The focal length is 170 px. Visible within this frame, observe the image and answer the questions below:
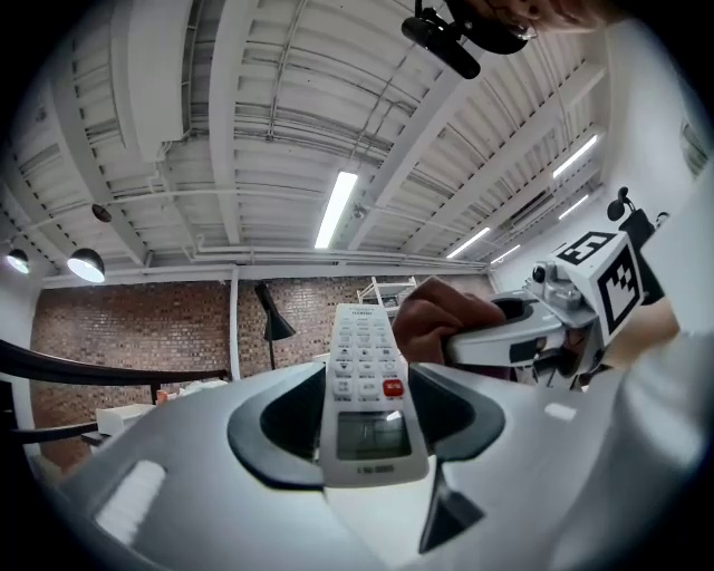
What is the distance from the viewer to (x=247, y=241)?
251.6 cm

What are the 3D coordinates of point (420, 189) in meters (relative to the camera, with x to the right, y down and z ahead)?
(0.948, -1.492, 2.439)

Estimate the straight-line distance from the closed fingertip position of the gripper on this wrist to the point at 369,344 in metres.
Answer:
0.011

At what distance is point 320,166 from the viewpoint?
1774 mm

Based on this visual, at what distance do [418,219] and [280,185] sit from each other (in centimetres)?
200.3

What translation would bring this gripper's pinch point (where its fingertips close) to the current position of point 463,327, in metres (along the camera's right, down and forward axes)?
(0.083, -0.012, 0.025)

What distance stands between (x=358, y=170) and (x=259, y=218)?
1.573 metres

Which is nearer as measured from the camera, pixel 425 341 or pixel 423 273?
pixel 425 341

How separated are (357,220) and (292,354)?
2.251m

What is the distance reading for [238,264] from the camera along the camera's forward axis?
2.513 m

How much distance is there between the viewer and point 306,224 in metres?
2.597

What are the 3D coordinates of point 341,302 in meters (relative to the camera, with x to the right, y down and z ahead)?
(-0.344, 0.383, 3.014)

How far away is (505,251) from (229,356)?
727.9cm

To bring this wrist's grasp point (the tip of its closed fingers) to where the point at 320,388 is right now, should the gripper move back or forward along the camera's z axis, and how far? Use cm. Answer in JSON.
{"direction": "back", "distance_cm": 2.1}

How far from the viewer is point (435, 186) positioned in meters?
2.437

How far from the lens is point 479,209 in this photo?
124.57 inches

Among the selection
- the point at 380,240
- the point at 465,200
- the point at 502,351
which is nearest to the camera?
the point at 502,351

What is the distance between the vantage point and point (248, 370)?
6.276 ft

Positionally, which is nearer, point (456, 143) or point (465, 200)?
point (456, 143)

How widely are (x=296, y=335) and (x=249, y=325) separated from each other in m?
0.722

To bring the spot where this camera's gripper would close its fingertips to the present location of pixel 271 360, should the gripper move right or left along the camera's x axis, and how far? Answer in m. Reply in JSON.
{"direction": "left", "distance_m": 0.301}

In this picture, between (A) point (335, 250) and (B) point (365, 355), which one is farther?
(A) point (335, 250)

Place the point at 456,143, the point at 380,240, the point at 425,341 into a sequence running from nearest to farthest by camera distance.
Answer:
the point at 425,341 < the point at 456,143 < the point at 380,240

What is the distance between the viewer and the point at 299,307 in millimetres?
2649

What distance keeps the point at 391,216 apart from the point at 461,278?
3.825 m

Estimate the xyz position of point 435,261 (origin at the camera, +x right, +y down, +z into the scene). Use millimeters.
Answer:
(1987, -537, 4270)

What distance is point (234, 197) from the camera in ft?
5.458
